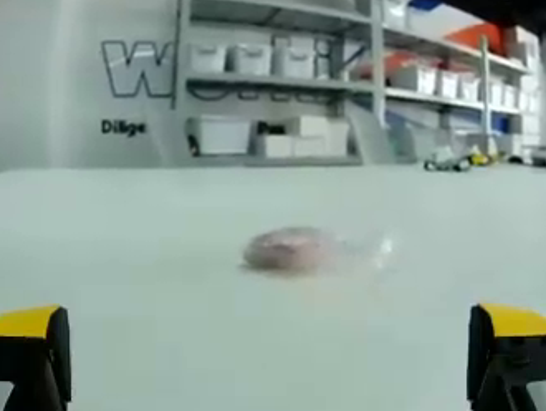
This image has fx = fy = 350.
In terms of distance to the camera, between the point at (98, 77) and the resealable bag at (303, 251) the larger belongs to the point at (98, 77).
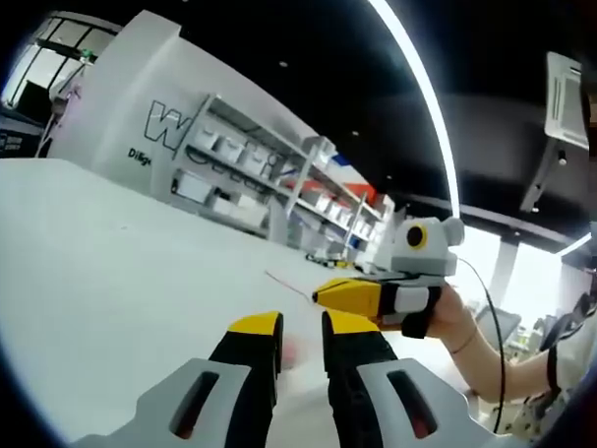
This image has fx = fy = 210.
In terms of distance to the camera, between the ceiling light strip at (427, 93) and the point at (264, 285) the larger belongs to the ceiling light strip at (427, 93).
